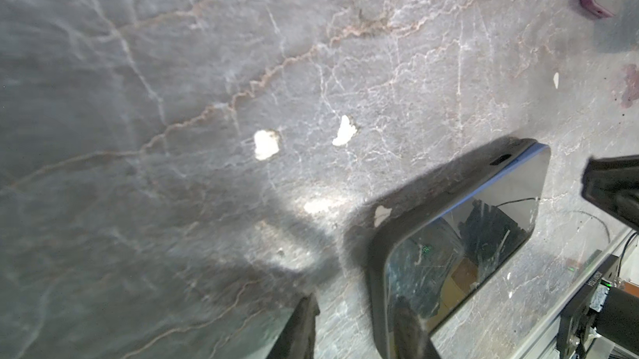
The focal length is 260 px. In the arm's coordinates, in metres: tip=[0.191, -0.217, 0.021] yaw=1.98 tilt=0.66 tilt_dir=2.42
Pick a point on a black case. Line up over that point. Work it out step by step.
Black case: pixel (376, 292)
Spot straight below the gripper: (328, 285)
Gap right in the picture: about 0.019 m
Gap up in the picture: about -0.006 m
Picture right, in the arm's axes = (cos(yaw), sin(yaw)) = (cos(1.98), sin(1.98)) = (-0.398, 0.917)
Picture up, in the arm's axes = (-sin(yaw), cos(yaw)) = (-0.917, -0.398)
Move = gap right * picture right + gap up * picture up = 0.019 * (-0.398, 0.917) + (-0.006) * (-0.917, -0.398) = (-0.002, 0.020) m
Goal = tip + move = (0.191, -0.217) + (-0.002, 0.020) = (0.189, -0.197) m
Distance to move = sqrt((-0.002)^2 + 0.020^2) = 0.02010 m
Lined up to begin with (within 0.02 m)? 0.02010 >= 0.02, so no
